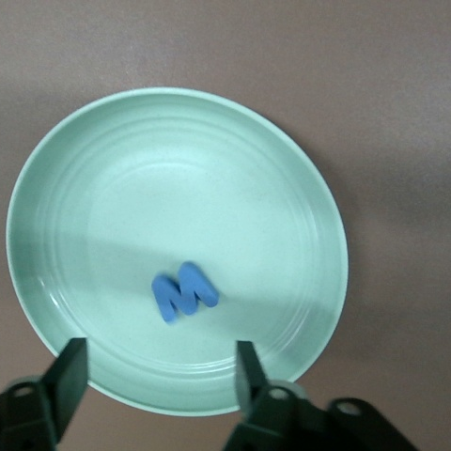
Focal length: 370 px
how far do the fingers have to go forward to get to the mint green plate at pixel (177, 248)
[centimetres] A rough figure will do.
7 cm
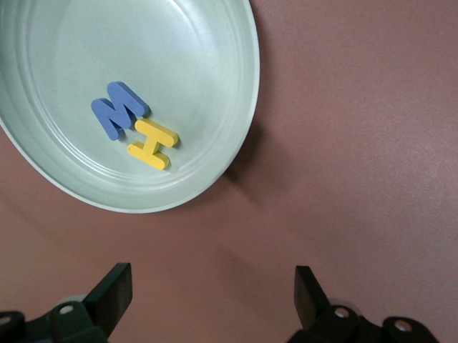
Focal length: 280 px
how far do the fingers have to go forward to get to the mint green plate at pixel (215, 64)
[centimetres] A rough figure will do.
3 cm
